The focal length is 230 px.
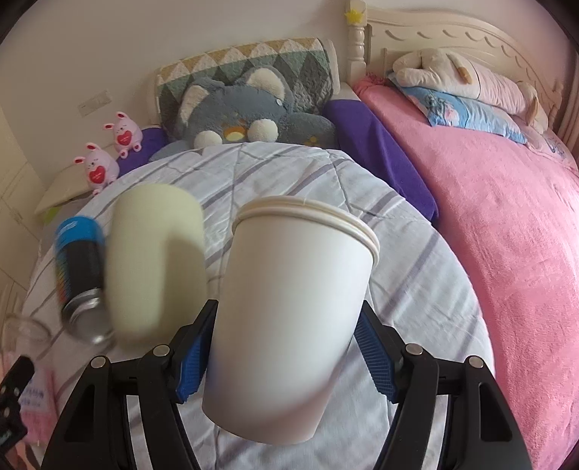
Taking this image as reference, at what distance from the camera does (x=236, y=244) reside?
93 mm

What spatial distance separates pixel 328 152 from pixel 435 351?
9.21 inches

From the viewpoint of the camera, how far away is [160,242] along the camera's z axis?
0.401 feet

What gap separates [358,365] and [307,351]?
7.5 cm

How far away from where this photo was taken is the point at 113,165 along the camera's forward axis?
0.526m

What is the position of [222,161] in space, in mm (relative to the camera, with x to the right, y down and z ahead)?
(-80, -89, 265)

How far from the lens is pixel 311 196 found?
21.2 cm

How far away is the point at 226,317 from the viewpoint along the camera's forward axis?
0.082 metres

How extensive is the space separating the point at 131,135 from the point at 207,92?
0.299 meters

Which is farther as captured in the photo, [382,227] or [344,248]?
[382,227]

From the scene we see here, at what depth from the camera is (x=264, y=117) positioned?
0.659 m

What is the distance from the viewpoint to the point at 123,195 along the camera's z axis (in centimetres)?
13.4

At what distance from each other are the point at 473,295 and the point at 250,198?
0.722 feet

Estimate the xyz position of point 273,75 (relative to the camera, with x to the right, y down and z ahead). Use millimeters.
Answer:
(-51, -528, 640)

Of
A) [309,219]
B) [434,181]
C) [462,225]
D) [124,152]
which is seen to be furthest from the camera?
[124,152]

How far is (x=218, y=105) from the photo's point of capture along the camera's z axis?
0.633 metres

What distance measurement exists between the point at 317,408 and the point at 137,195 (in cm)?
16.0

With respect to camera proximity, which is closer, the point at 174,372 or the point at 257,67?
the point at 174,372

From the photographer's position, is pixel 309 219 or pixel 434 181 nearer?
pixel 309 219

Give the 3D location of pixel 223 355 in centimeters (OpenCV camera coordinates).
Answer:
(-2.4, 4.4, 7.6)

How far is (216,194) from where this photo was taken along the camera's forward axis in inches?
9.05

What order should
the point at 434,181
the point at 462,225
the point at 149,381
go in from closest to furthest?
1. the point at 149,381
2. the point at 462,225
3. the point at 434,181

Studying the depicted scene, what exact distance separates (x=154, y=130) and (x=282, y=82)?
500mm
